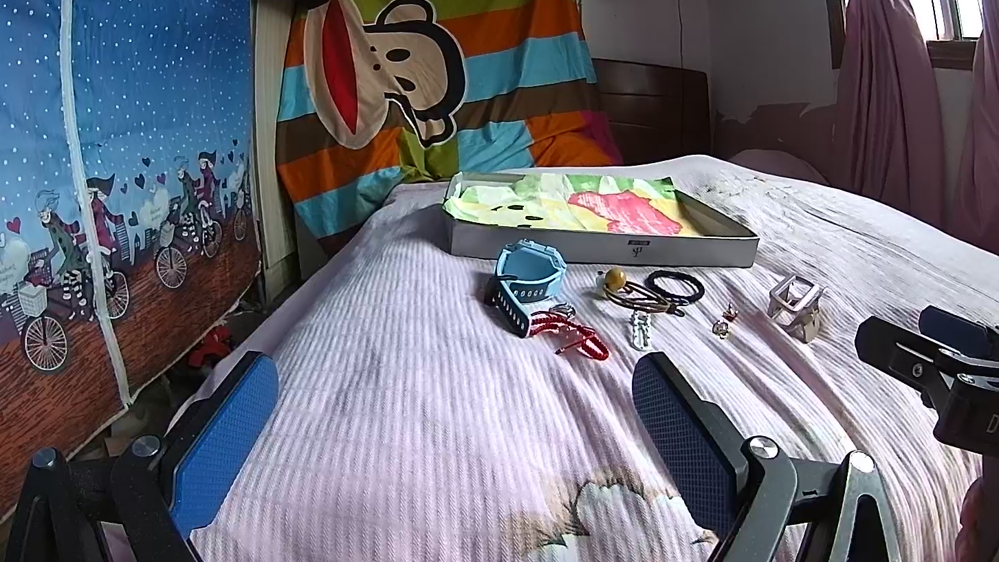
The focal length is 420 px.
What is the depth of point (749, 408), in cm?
18.1
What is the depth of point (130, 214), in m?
0.616
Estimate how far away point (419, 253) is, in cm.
36.8
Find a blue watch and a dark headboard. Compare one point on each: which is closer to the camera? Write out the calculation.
Blue watch: at (542, 265), depth ≈ 33.5 cm
Dark headboard: at (656, 106), depth ≈ 174.7 cm
Compare the depths: 33.5 < 174.7
Closer to the camera: blue watch
